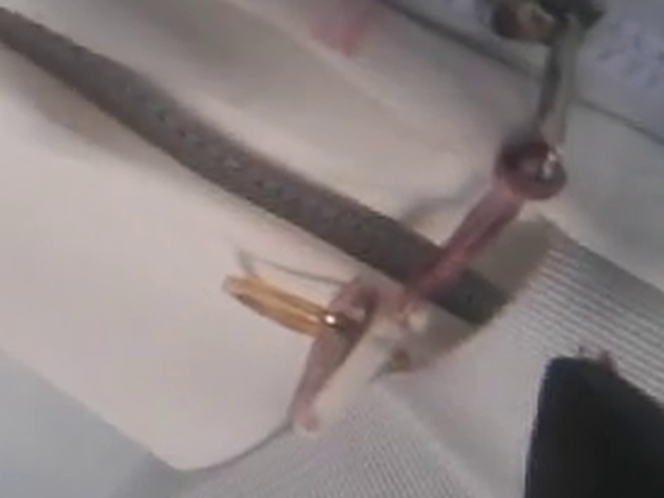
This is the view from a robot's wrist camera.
### distance from camera to the point at x=266, y=304 (centimetres)?
18.9 cm

### Let me know the depth of the point at x=487, y=100. Give it in centimetres.
14.3 cm

### I'd like the distance from the camera to the point at x=300, y=297. Give it in centimetres.
18.4 cm

### Which is nearer in depth, the point at x=290, y=244 or the point at x=580, y=115?
the point at x=580, y=115

### Tell me how far into the scene the point at x=349, y=37 sits, measured from the camera. Give it in centimetres.
13.4 cm

### How long would a straight line from the point at x=300, y=297 to the point at x=580, y=115 be (centimetres)?
5.3 cm

### What is the depth value of the point at x=251, y=207 (centimetres)?
17.1 cm

